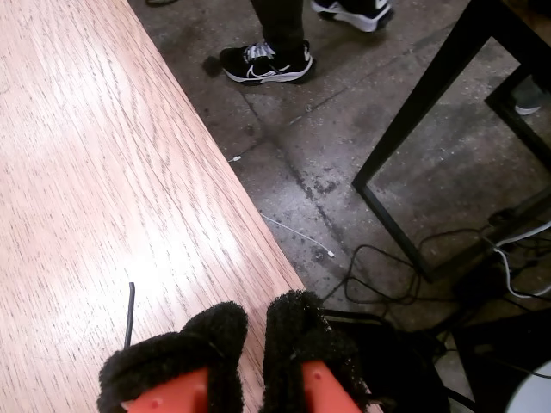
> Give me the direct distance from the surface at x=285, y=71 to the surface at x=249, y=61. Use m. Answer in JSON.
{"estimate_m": 0.07}
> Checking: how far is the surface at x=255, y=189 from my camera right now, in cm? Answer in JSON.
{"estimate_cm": 56}
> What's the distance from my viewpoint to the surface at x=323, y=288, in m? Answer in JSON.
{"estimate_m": 0.54}
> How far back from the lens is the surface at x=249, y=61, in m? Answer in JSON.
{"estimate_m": 0.55}
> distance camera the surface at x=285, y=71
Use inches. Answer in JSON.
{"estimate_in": 22}
